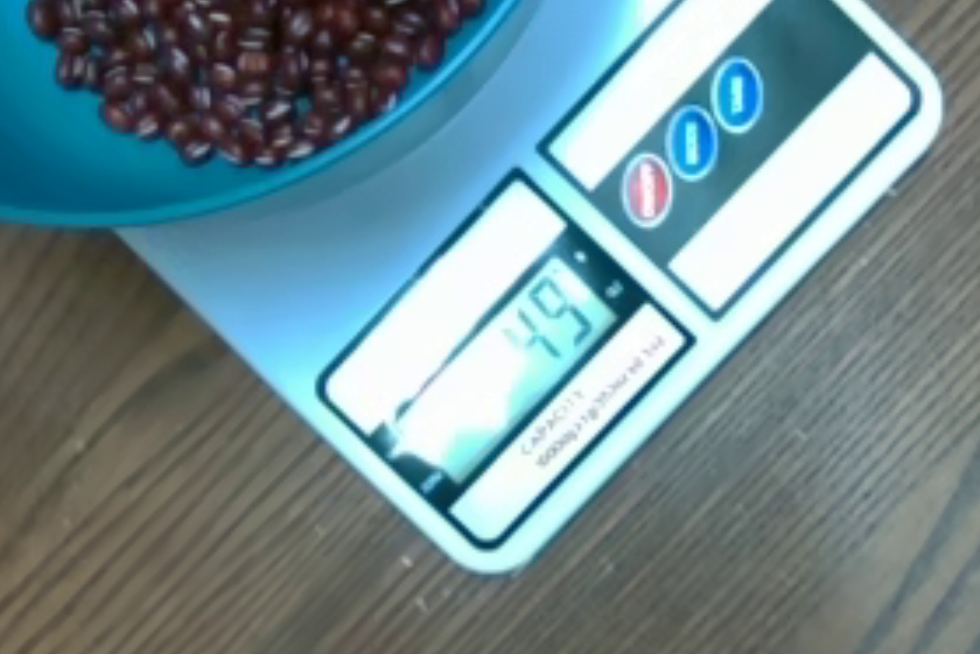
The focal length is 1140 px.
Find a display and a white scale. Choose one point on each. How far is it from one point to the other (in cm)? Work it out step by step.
Display: pixel (551, 323), depth ≈ 25.4 cm
White scale: pixel (488, 299), depth ≈ 25.4 cm
Difference in the image plane ≈ 1.5 cm
Depth difference = 25.4 − 25.4 = 0.0 cm
Distance = √(difference in the image plane² + depth difference²) = √(1.5² + 0.0²) = 1.5 cm
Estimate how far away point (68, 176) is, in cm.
22.4
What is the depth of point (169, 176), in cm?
23.4
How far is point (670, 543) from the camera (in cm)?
26.8
